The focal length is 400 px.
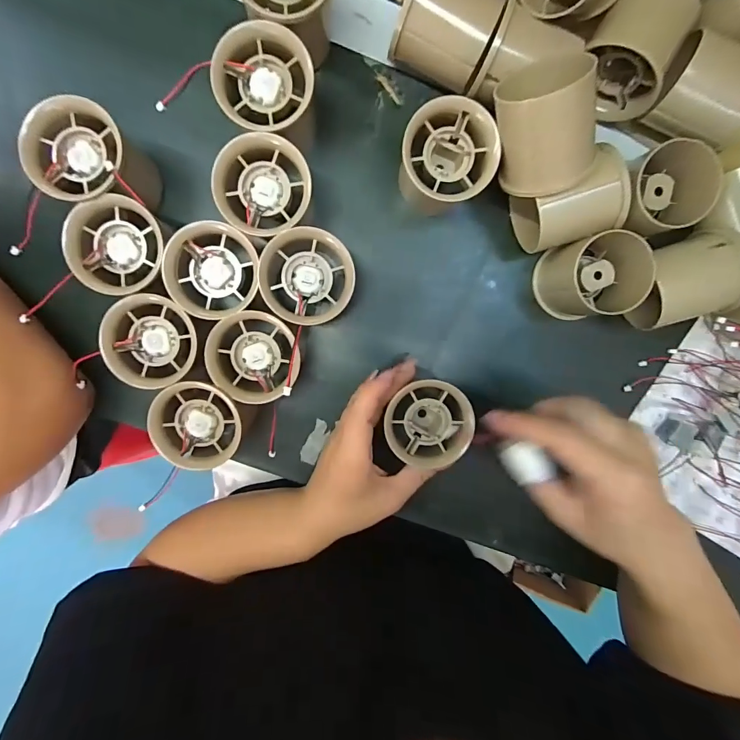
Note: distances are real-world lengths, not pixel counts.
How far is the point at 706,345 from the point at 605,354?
0.242ft

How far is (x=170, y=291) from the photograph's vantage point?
9.21 inches

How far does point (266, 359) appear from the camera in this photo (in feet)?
0.81

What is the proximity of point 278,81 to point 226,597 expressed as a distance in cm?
38.1

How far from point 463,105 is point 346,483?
233 millimetres

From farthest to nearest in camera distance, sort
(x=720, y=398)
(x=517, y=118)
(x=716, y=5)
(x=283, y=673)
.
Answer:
(x=283, y=673) > (x=720, y=398) > (x=716, y=5) > (x=517, y=118)

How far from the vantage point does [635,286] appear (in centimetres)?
25.5

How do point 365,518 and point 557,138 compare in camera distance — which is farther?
point 365,518

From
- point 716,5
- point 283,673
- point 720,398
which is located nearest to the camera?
point 716,5

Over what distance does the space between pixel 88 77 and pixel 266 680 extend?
713 mm

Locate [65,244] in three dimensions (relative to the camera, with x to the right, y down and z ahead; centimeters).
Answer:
(-17.5, -7.2, 23.0)

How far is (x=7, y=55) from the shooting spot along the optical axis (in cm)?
45.2

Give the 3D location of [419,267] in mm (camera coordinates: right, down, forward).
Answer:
(38, -79, 308)

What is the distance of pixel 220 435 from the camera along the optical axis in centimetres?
25.3

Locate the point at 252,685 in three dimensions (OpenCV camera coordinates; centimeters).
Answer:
(-9.5, 25.6, 32.4)

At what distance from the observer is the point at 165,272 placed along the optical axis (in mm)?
234

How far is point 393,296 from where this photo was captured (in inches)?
12.41

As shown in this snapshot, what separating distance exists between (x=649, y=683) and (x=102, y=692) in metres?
0.36

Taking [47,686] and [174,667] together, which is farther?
[174,667]

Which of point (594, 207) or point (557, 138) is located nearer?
point (557, 138)

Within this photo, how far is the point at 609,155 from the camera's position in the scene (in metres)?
0.23

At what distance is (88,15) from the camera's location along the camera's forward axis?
48.3 centimetres

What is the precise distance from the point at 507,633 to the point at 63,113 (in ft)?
1.52
